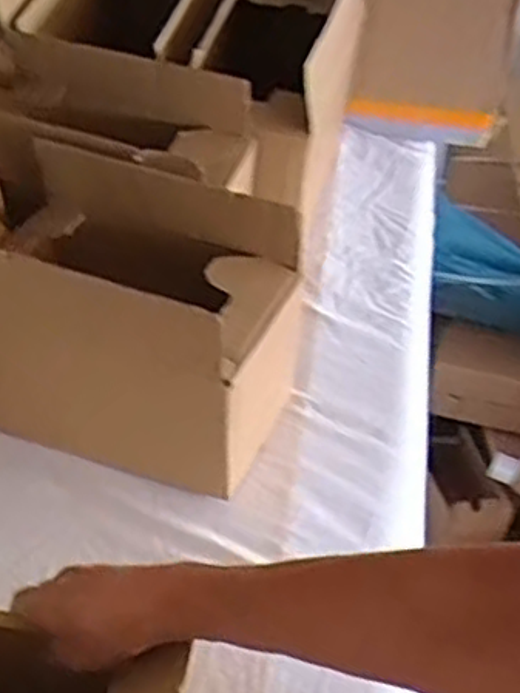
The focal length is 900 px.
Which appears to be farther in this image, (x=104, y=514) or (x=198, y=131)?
(x=198, y=131)

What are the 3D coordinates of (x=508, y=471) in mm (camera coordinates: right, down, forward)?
(386, 194, 1398)

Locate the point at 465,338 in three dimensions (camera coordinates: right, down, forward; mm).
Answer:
(347, -12, 1533)

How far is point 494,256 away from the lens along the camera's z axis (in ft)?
4.751

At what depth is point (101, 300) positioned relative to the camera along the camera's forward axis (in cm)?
62.6

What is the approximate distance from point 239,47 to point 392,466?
505mm

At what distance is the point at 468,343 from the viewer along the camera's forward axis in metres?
1.504

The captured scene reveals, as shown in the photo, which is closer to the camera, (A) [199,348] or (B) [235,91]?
(A) [199,348]

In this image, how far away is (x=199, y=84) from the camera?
0.807m

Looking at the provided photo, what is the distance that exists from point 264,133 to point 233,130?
28 millimetres

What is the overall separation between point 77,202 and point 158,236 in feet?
0.246

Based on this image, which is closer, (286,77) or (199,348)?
(199,348)

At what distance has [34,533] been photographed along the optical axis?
0.735 meters

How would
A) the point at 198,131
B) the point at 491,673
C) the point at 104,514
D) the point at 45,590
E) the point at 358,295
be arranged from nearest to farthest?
the point at 491,673
the point at 45,590
the point at 104,514
the point at 198,131
the point at 358,295

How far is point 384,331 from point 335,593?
57.0cm

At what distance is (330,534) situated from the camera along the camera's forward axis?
29.88 inches

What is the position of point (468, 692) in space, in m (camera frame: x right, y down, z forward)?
(0.089, 0.148, 0.380)

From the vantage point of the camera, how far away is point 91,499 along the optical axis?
0.749 metres

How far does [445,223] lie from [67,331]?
0.903 metres

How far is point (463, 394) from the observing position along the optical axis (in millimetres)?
1451

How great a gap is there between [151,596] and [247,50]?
72.8 cm

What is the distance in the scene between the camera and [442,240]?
57.35 inches

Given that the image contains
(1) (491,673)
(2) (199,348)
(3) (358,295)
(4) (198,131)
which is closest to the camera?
(1) (491,673)
